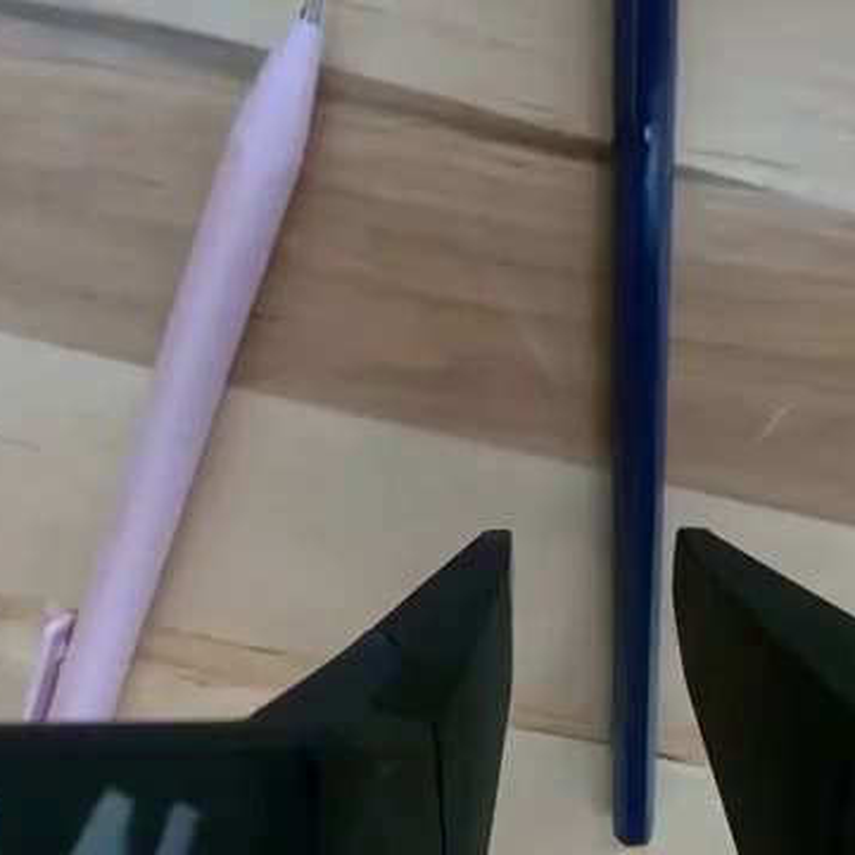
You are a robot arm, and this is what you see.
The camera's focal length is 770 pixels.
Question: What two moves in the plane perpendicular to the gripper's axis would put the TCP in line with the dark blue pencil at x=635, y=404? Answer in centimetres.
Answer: It's 0.4 centimetres right and 2.0 centimetres up.

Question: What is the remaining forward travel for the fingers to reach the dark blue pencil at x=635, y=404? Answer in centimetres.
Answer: Roughly 0.8 centimetres ahead of the tips.

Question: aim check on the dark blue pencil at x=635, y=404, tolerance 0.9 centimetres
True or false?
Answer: False.

